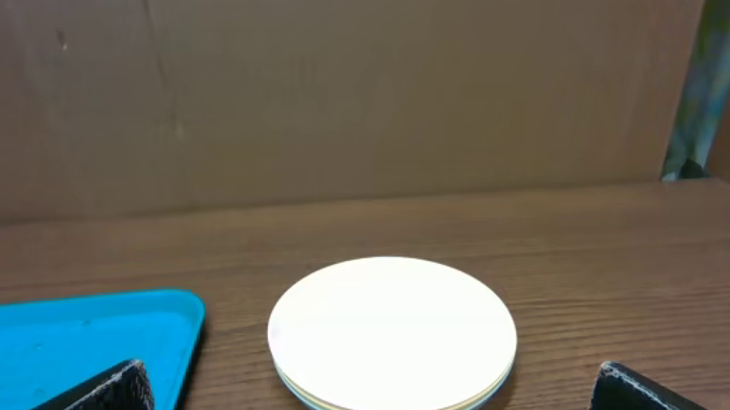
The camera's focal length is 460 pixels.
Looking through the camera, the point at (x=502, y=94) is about 57.6 centimetres away.
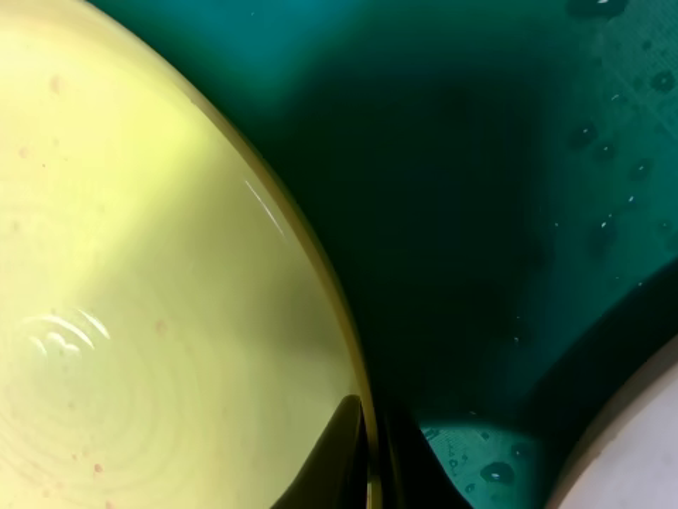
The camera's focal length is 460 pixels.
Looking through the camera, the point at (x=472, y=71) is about 7.9 centimetres away.
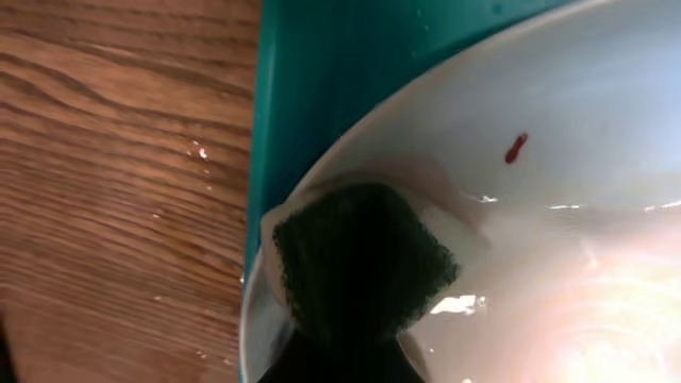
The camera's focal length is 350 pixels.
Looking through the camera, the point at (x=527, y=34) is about 6.8 centimetres away.
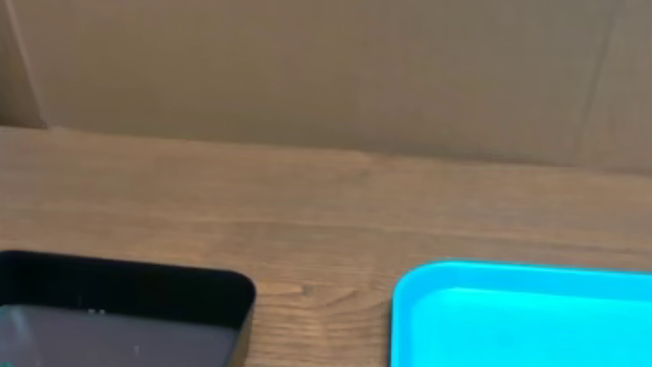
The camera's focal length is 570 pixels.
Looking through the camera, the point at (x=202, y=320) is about 35.7 centimetres away.
